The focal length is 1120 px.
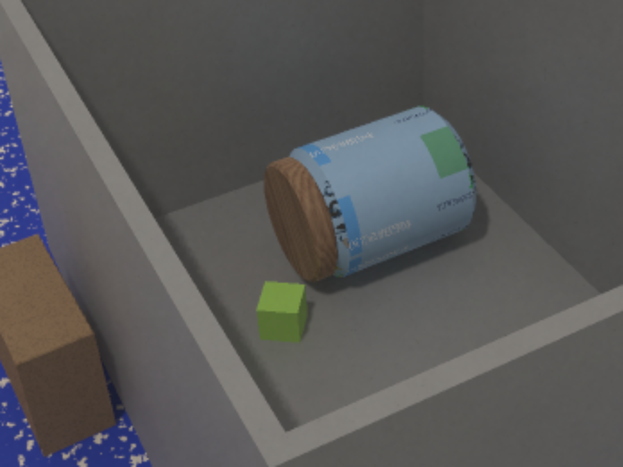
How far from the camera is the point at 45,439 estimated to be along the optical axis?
628mm

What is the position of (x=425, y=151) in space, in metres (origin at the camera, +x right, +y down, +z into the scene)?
(0.070, -0.051, 0.691)

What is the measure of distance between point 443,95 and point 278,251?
0.169 metres

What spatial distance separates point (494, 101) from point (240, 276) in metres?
0.203

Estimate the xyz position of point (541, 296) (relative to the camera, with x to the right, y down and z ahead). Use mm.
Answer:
(143, 39, 703)

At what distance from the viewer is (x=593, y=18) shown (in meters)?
0.606

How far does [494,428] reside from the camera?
394 mm

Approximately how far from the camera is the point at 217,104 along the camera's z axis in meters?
0.750

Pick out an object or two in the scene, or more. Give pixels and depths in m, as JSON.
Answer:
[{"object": "cube", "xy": [281, 312], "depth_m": 0.671}, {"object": "jar", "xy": [369, 194], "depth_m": 0.675}, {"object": "box", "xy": [43, 344], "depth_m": 0.597}]

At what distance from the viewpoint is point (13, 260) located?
648 mm

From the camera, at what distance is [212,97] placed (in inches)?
29.32

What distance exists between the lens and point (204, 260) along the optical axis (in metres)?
0.747

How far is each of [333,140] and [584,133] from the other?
153 mm

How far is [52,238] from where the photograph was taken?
0.726 metres
